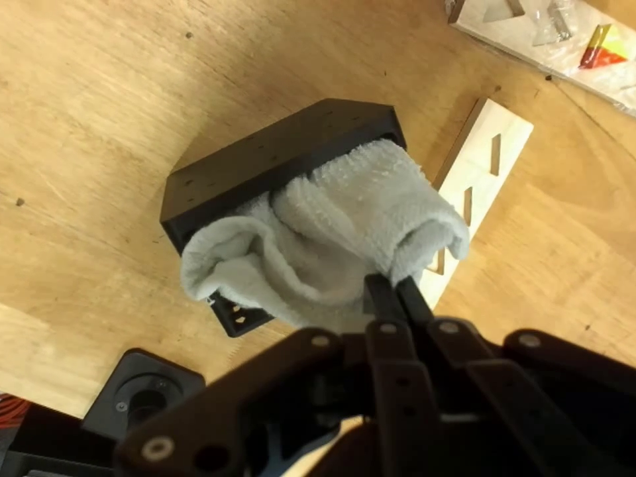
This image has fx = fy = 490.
The surface at <239, 407> or the surface at <204, 332>: which one is farther away from the camera?
1. the surface at <239, 407>
2. the surface at <204, 332>
Answer: 2. the surface at <204, 332>
Less than 8 centimetres between the lens and the surface at <289, 356>?
1. No
2. Yes
Answer: 1. No
How far does the camera sit from the surface at <625, 177>?
1. 273.6 centimetres
2. 152.1 centimetres
3. 84.5 centimetres
4. 47.0 centimetres
Answer: 4. 47.0 centimetres
